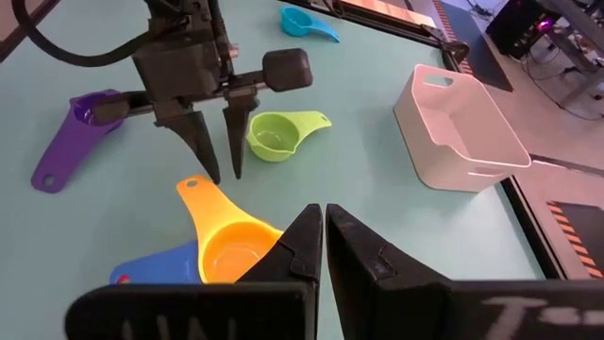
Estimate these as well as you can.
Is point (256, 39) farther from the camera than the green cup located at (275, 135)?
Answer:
Yes
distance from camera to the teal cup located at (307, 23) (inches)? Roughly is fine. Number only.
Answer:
23
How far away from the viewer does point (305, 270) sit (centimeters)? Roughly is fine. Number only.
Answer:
6
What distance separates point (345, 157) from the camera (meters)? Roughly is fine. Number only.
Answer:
0.44
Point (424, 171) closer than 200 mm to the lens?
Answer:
No
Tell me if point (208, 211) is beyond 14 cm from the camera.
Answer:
Yes
